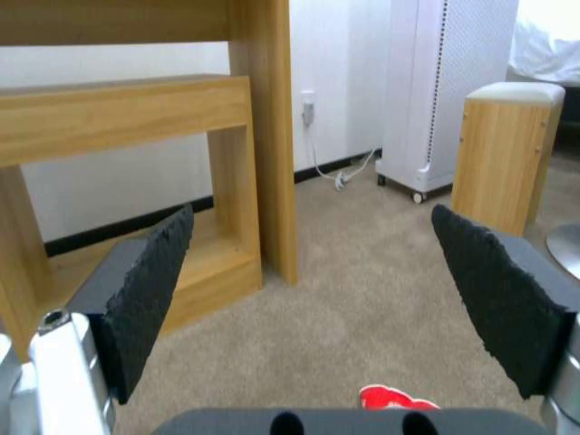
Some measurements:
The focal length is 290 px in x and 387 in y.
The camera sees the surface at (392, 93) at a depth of 55.1 in.
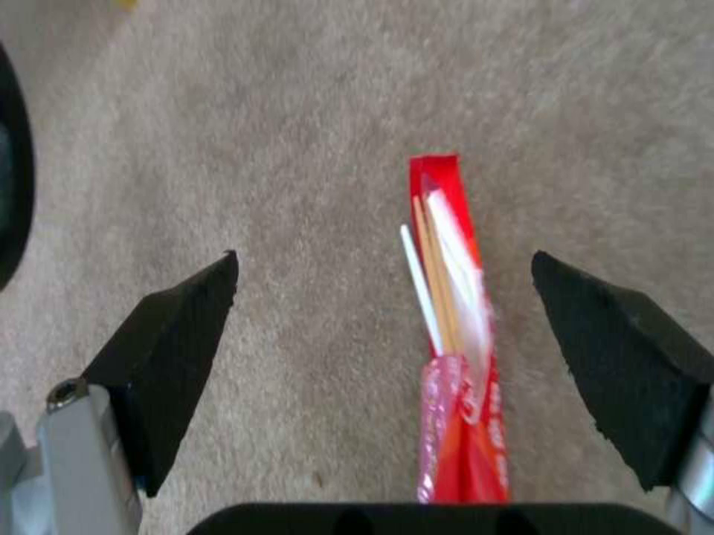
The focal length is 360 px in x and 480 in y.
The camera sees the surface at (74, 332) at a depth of 16.7 in.
